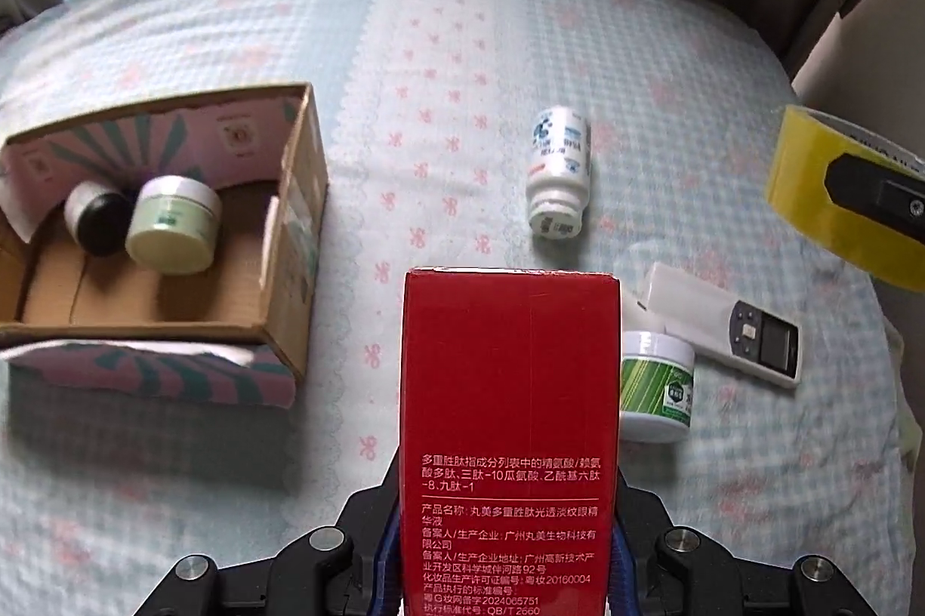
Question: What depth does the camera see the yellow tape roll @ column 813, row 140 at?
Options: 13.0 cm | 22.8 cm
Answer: 13.0 cm

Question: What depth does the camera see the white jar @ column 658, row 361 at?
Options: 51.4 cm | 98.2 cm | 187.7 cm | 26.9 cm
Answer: 26.9 cm

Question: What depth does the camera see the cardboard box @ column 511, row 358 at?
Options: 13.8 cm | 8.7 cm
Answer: 8.7 cm

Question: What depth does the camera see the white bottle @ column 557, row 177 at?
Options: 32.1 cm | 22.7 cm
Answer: 32.1 cm

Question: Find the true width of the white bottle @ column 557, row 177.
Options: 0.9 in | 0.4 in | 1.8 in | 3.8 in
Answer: 1.8 in

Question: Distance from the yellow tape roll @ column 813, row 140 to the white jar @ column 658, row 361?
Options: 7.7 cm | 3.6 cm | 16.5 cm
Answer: 16.5 cm

